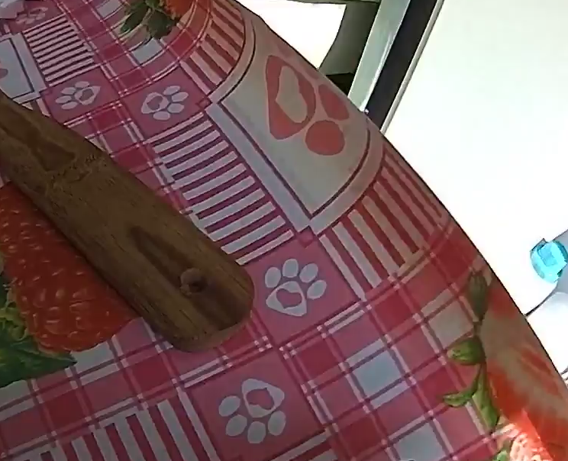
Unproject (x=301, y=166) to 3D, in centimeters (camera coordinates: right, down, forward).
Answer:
(0.6, -2.1, 15.7)

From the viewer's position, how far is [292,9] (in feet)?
2.107

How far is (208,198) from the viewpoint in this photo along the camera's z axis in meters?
0.160

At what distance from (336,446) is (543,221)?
2.019ft

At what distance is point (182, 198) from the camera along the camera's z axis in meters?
0.159

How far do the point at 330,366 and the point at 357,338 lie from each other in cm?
1.2

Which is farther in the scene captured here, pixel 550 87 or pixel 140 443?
pixel 550 87

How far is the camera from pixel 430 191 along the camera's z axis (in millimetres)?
124

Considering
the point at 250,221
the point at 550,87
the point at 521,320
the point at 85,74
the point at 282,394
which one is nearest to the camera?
the point at 521,320

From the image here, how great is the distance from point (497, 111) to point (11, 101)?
56.8cm

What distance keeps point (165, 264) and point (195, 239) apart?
0.043 ft

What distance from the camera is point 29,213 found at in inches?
5.75

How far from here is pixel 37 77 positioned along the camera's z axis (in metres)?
0.192

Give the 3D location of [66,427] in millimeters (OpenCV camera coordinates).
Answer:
(-58, 52, 108)

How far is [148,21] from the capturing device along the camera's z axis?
0.205 meters

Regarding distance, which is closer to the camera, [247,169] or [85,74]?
[247,169]

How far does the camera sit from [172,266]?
13.6 centimetres

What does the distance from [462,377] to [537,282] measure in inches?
25.67

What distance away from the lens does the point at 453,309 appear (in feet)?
0.404

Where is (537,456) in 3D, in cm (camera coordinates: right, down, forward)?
(7.4, 5.5, 10.5)

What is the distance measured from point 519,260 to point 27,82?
27.16 inches

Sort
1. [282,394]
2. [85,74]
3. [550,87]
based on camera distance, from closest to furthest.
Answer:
[282,394]
[85,74]
[550,87]

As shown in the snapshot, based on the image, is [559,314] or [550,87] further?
[559,314]
